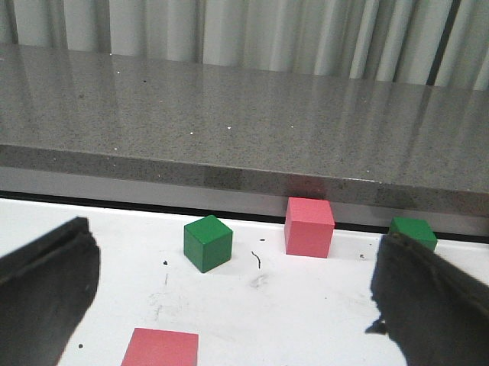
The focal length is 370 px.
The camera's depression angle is 31 degrees.
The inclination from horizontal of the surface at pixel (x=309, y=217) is 2 degrees.
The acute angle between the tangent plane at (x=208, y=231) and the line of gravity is 89 degrees.
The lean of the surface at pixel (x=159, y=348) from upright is 88 degrees.
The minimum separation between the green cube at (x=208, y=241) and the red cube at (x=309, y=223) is 0.079 m.
